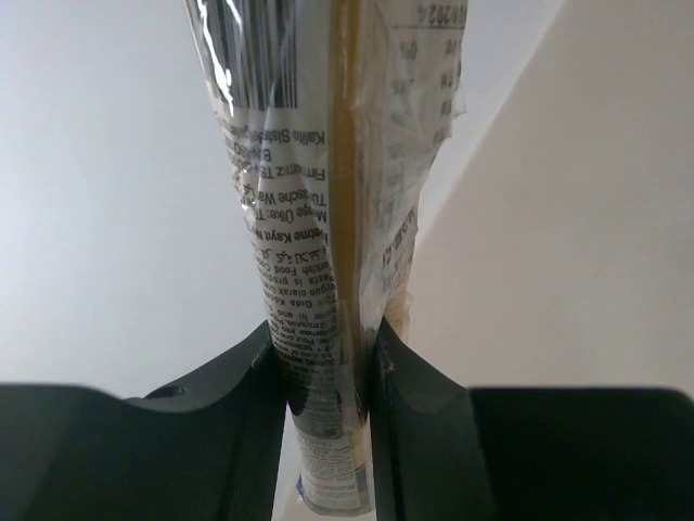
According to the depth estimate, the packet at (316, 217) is 2.9 inches from the camera.
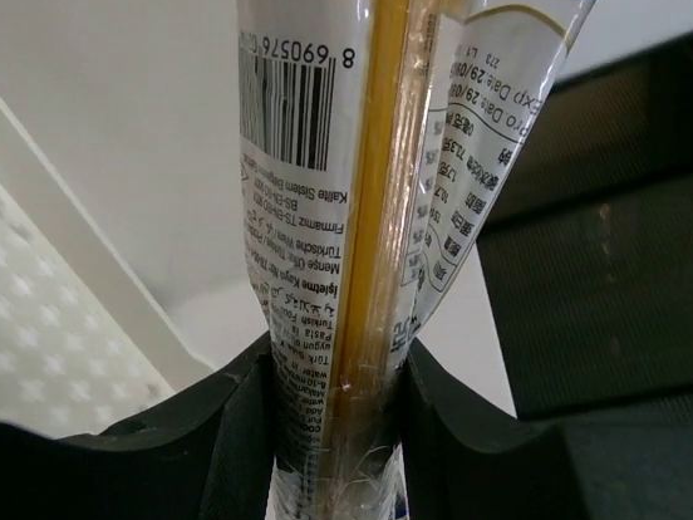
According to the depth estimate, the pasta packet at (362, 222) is 3.4 inches from the camera.
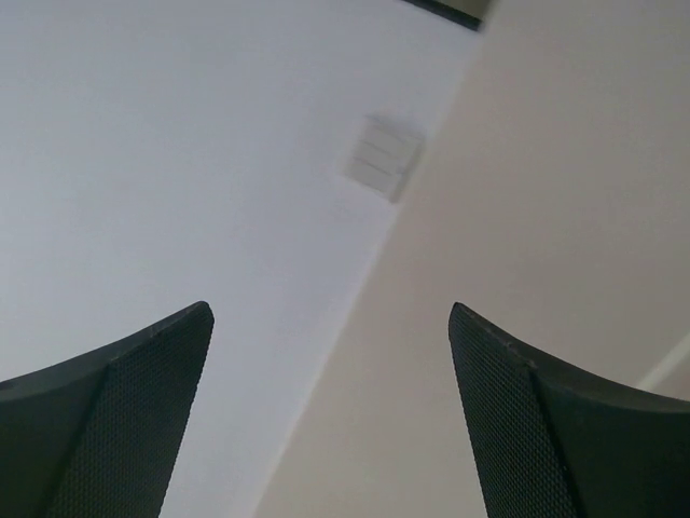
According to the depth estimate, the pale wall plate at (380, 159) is 20.7 inches from the camera.
